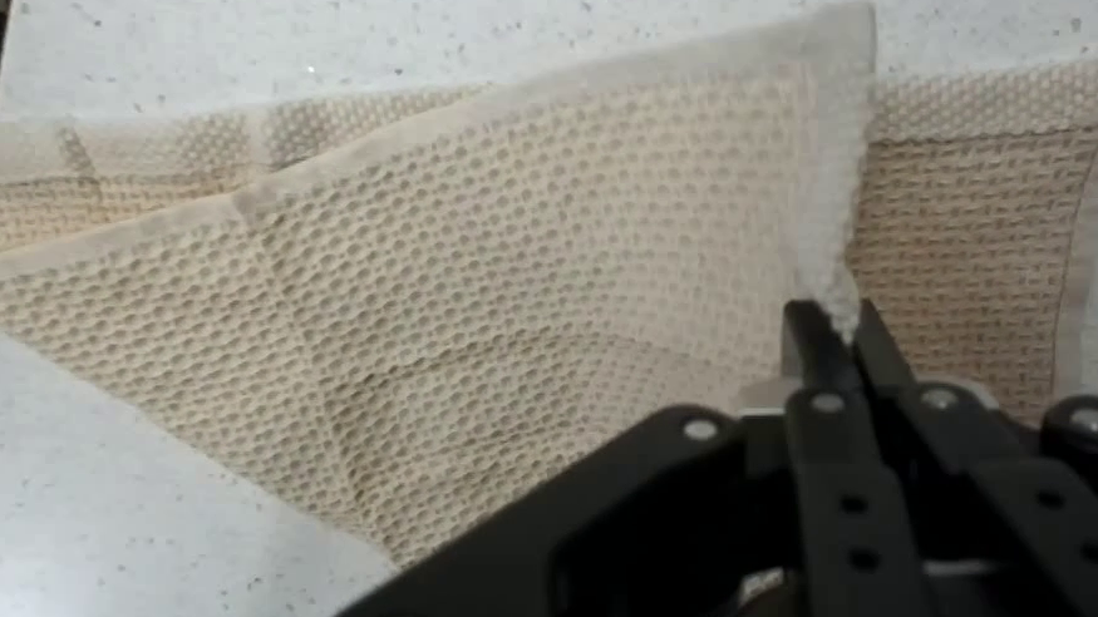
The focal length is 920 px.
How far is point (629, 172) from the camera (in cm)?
23.4
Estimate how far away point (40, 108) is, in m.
0.263
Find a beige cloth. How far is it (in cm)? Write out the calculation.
Pixel: (398, 287)
Edge pixels: (62, 363), (1097, 217)
Size in pixels = sqrt((1097 - 62)^2 + (363 - 217)^2) = 1045 px
Actual size ≈ 28.8 cm
Depth = focal length * actual size / size in pixels = 920 * 28.8 / 1045 = 25.4 cm
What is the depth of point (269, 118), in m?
0.244
